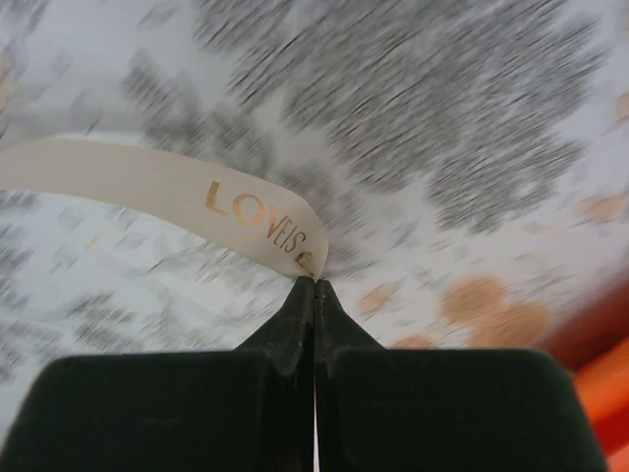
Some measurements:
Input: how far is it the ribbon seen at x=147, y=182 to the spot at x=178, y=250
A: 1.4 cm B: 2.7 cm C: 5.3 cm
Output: B: 2.7 cm
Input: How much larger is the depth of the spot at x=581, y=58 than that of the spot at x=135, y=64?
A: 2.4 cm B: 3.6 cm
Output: A: 2.4 cm
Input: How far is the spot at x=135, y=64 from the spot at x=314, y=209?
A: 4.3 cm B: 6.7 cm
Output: B: 6.7 cm
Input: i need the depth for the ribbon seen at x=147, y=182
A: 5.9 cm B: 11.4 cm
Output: B: 11.4 cm
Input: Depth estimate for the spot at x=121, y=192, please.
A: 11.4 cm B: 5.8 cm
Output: A: 11.4 cm
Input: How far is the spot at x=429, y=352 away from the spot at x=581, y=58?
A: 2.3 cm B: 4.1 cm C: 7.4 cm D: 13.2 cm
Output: D: 13.2 cm
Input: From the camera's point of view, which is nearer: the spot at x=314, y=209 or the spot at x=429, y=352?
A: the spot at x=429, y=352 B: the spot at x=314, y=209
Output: A: the spot at x=429, y=352
